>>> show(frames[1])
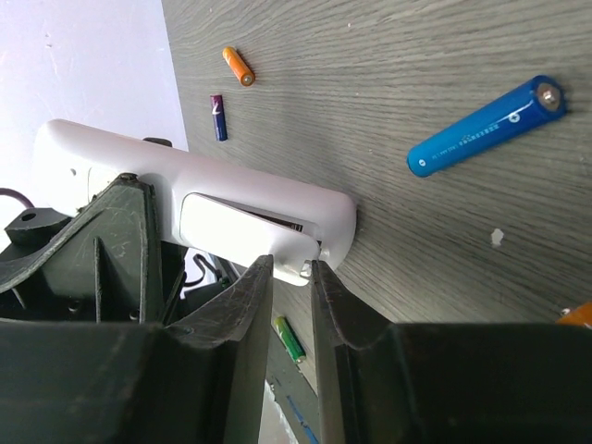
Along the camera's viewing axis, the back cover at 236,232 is 147mm out.
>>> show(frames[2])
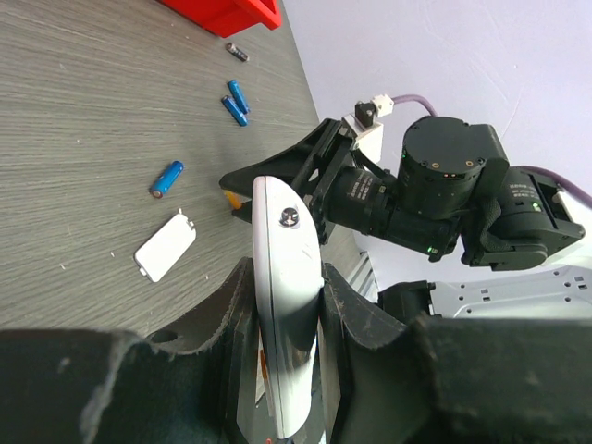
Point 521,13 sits 639mm from the camera.
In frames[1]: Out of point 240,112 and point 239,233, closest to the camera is point 239,233.
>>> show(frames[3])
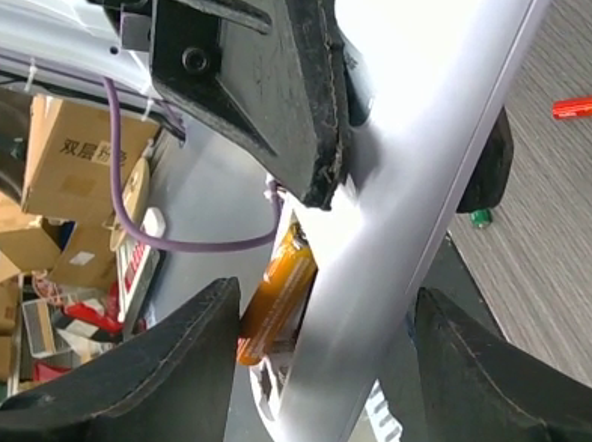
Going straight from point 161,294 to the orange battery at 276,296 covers 681mm.
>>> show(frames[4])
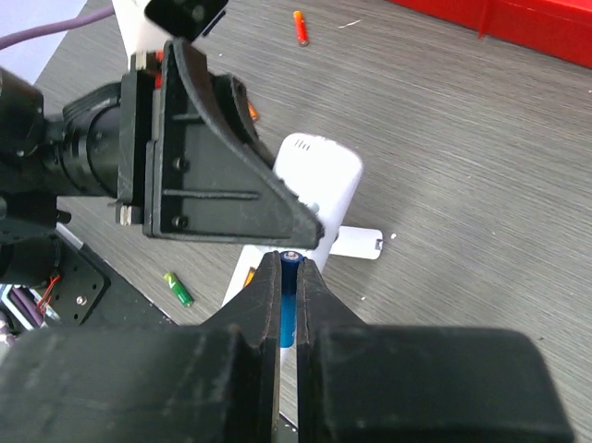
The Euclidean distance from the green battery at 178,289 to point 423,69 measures 331mm.
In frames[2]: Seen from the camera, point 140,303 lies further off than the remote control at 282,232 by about 144mm.
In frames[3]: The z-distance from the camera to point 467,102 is 84mm.
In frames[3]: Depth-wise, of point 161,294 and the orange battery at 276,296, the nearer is the orange battery at 276,296.
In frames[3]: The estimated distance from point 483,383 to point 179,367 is 45mm.
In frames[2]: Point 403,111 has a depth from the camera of 734mm.
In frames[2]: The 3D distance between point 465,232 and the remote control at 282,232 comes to 251mm.
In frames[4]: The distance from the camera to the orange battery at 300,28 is 398mm.
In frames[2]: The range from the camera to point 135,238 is 258mm.
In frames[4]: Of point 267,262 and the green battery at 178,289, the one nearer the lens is point 267,262.
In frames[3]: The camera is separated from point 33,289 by 3919mm.
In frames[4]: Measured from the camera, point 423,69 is 351mm away.
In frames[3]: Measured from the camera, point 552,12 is 330mm away.
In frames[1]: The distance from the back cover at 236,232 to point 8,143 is 611mm.
